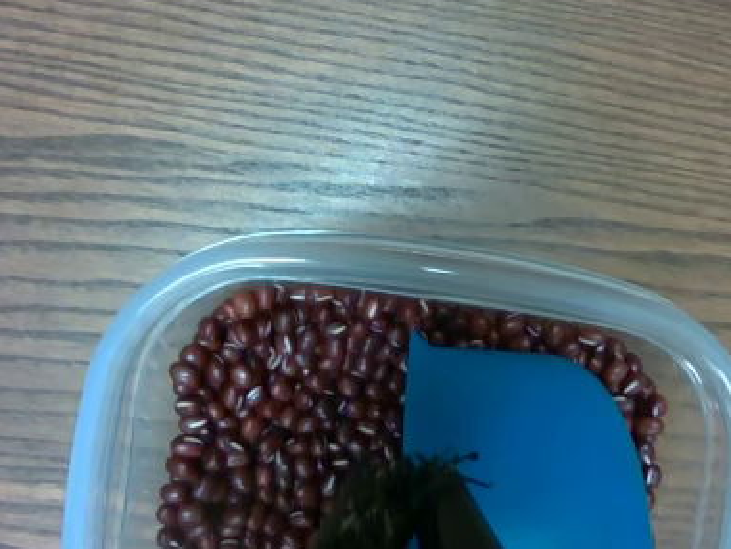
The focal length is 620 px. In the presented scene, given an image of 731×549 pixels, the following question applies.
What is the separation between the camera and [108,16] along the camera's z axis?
0.208 m

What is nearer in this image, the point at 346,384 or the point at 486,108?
the point at 346,384

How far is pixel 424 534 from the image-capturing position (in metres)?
0.073

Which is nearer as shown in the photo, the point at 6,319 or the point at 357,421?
the point at 357,421

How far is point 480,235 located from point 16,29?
0.165 meters

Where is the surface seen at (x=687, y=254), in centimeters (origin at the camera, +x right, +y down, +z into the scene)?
(11.3, -0.7, 20.9)

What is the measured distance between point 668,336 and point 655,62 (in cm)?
11.3

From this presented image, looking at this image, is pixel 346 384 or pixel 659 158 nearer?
pixel 346 384

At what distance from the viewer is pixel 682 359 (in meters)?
0.145

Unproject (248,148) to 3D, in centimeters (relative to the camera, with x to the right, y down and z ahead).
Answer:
(-3.8, -4.2, 20.9)

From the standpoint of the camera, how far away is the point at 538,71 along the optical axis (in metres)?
0.206

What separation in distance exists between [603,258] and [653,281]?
0.020m

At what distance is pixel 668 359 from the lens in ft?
0.575

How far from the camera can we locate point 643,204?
0.682ft

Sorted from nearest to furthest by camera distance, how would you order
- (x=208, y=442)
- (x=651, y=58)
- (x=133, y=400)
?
(x=133, y=400)
(x=208, y=442)
(x=651, y=58)

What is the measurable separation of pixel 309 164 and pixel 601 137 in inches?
3.94

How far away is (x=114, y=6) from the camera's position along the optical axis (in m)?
0.208

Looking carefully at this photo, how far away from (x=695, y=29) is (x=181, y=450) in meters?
0.213

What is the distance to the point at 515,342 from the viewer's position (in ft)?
0.564

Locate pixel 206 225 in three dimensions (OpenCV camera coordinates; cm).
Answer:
(-5.2, -1.6, 21.1)

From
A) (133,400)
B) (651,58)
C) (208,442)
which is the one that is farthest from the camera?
(651,58)

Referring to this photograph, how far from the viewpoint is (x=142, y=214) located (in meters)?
0.211
